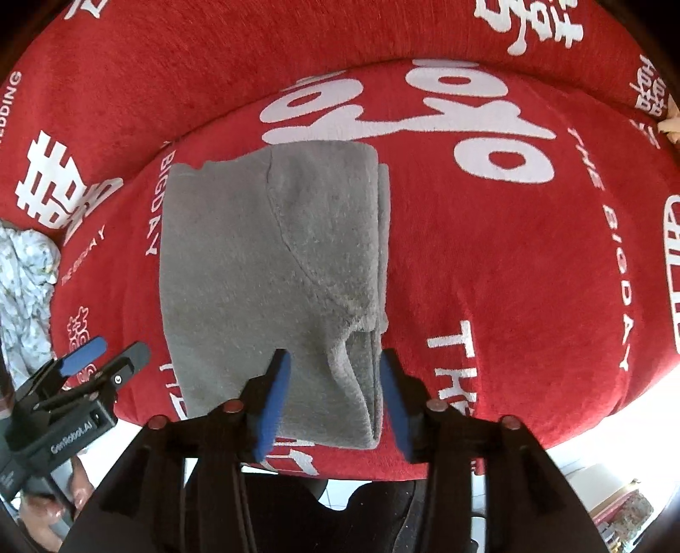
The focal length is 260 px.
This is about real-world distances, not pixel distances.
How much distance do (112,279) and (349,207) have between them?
1.526 ft

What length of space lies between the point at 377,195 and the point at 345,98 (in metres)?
0.170

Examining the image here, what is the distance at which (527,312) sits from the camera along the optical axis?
0.183m

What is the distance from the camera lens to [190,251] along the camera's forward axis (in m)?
0.213

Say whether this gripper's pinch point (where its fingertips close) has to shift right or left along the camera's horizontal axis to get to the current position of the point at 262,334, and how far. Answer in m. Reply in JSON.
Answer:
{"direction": "left", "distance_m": 0.059}

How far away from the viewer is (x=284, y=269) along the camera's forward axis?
0.638 ft

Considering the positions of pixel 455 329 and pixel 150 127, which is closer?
pixel 455 329

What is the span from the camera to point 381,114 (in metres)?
0.240

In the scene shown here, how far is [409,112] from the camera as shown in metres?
0.233

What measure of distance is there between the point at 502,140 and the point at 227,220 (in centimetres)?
29.2

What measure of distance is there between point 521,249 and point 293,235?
19.9cm

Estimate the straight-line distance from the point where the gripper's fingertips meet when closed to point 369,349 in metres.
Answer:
0.065

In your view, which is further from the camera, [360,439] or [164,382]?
[164,382]

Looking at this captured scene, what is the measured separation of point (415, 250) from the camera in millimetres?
213

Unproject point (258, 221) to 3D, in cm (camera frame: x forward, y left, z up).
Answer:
(20.4, 6.5, 5.7)

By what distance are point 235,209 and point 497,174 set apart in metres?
0.250

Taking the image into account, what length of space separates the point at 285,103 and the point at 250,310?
0.278 m

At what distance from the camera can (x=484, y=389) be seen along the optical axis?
0.625 ft

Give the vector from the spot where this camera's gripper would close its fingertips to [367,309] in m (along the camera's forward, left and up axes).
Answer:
(0.053, -0.020, 0.024)

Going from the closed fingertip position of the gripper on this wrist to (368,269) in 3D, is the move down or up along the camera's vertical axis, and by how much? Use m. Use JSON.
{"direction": "up", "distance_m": 0.051}

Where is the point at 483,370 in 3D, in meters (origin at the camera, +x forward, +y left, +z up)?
(0.191, -0.125, -0.068)

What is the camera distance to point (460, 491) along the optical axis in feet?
0.142

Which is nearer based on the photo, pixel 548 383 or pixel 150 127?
pixel 548 383

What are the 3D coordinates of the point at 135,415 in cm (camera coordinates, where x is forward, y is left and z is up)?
(32.0, 35.5, -22.0)

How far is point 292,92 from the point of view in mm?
281
